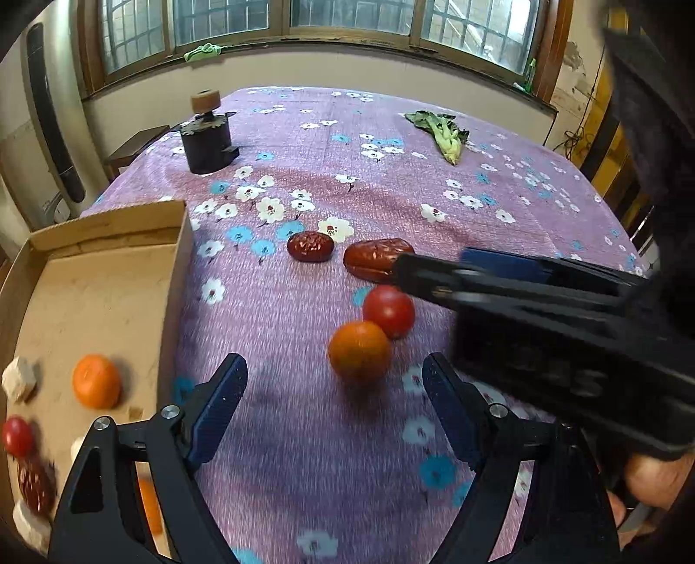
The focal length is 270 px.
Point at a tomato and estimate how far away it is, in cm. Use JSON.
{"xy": [387, 306], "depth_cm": 14.2}
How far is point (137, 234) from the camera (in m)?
0.171
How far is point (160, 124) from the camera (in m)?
1.080
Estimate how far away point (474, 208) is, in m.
0.244
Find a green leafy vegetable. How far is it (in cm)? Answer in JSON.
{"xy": [450, 138], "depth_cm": 31.1}
